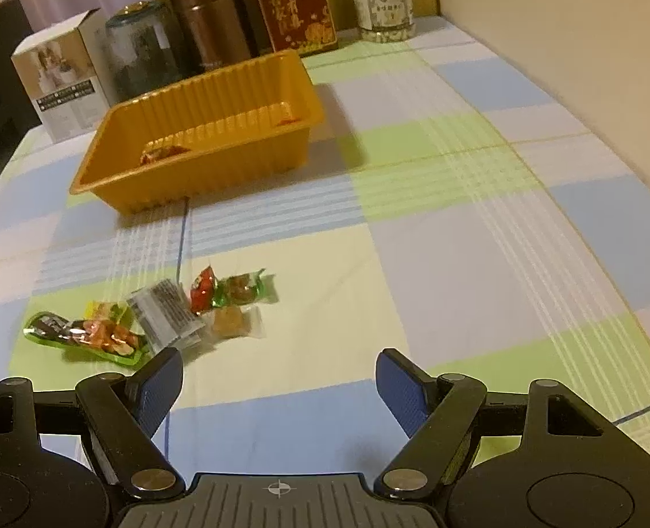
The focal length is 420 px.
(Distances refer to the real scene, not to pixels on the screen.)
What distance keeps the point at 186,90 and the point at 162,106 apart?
0.040 meters

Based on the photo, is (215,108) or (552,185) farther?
(215,108)

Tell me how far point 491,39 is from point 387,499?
689mm

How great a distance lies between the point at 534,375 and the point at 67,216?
0.515 meters

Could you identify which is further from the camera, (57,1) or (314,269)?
(57,1)

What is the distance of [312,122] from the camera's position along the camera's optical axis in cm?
37.7

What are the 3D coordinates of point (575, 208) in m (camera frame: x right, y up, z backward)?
(0.228, 0.048, -0.341)

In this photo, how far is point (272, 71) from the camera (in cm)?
51.6

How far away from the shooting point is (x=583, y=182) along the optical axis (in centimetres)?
36.1

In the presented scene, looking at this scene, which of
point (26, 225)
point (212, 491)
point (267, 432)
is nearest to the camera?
point (212, 491)

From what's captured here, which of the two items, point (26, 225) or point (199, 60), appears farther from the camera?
point (199, 60)

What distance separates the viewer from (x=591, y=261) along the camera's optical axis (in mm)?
301

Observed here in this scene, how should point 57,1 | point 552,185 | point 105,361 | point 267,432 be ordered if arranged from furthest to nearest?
point 57,1 > point 552,185 > point 105,361 > point 267,432

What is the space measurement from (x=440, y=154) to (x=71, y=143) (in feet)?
1.867

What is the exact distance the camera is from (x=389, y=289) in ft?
1.049

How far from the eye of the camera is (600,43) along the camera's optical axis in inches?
13.56

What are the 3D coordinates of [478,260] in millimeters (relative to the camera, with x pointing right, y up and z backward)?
(121, 2, -324)

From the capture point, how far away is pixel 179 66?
2.018ft

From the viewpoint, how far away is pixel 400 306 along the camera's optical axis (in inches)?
12.12

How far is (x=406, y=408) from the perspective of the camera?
4.35 inches

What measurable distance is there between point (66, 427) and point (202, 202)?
14.75 inches

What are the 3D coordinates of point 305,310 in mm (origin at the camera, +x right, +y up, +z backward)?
(-14, -34, -319)

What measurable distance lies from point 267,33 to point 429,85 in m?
0.323
